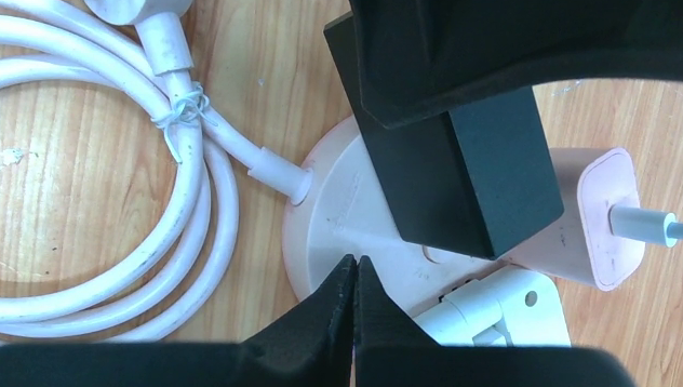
From where this photo was taken, how far away is point column 547, row 174? -> From the viewpoint of this photo, point column 547, row 174 is 5 in away.
Can you tell how far point column 152, row 205 is from the camera? -> The range from the camera to point column 152, row 205 is 6 in.
distance point column 41, row 38 and point column 185, row 232 -> Going straight from point column 41, row 38 to point column 185, row 232 covers 3 in.
